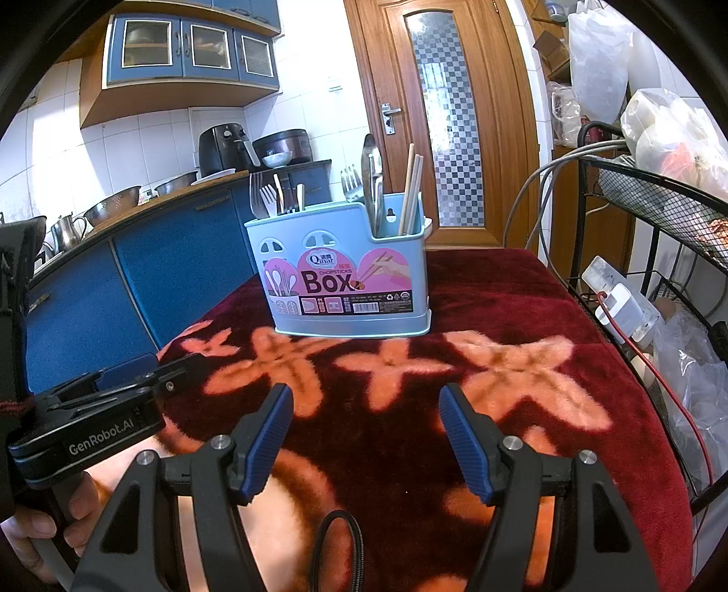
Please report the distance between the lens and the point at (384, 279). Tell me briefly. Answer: In camera coordinates, the point at (384, 279) has a depth of 26.9cm.
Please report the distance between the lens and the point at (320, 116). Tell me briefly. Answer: In camera coordinates, the point at (320, 116) has a depth of 126.9cm.
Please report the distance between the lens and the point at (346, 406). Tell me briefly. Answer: In camera coordinates, the point at (346, 406) has a depth of 21.3cm.
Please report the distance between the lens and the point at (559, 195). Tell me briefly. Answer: In camera coordinates, the point at (559, 195) has a depth of 93.4cm.
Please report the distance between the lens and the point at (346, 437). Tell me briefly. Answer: In camera coordinates, the point at (346, 437) has a depth of 18.7cm.
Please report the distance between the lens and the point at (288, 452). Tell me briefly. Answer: In camera coordinates, the point at (288, 452) has a depth of 18.1cm.
